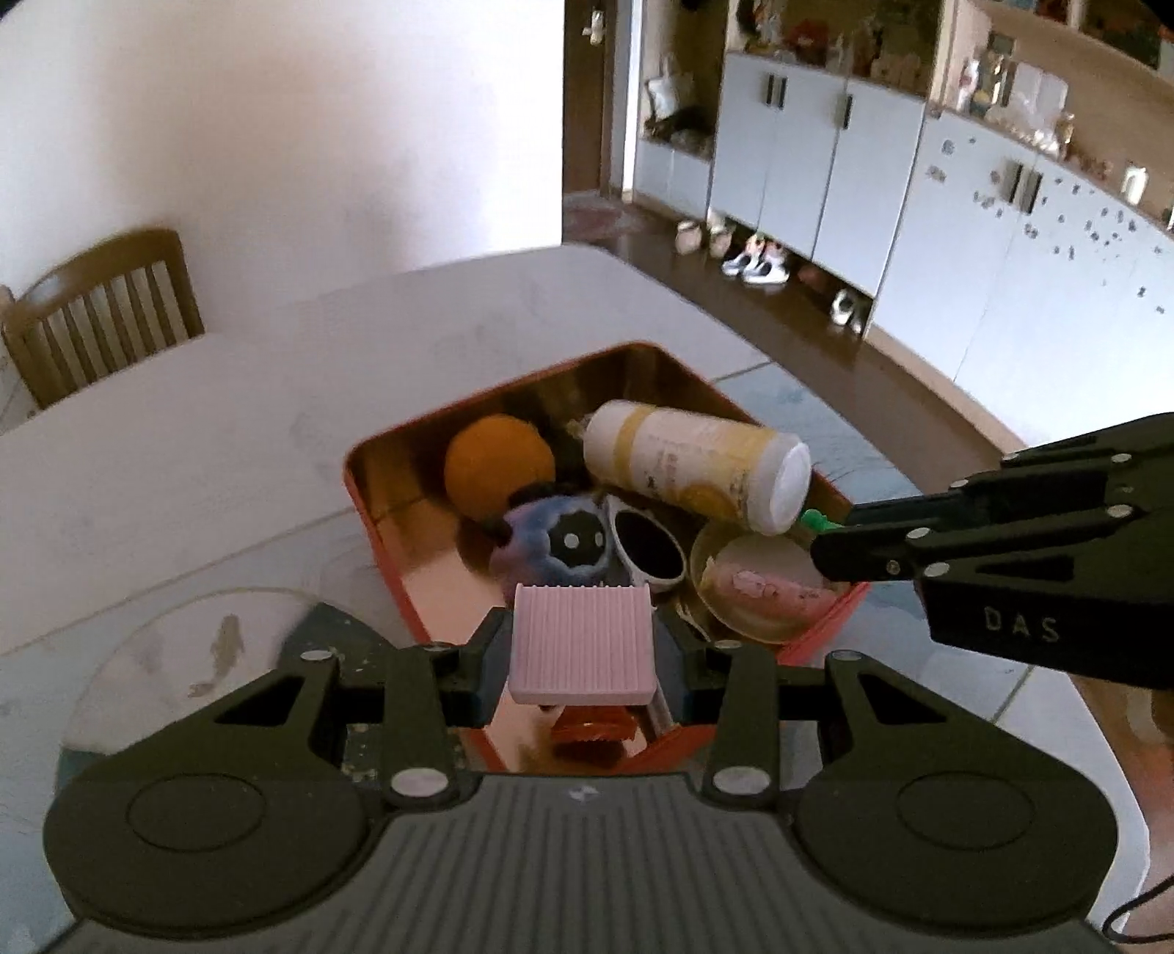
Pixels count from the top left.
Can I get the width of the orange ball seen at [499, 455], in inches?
Roughly 2.0 in
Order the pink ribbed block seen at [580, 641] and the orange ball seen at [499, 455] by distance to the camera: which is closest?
The pink ribbed block
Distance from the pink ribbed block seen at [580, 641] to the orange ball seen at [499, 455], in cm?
Roughly 12.0 cm
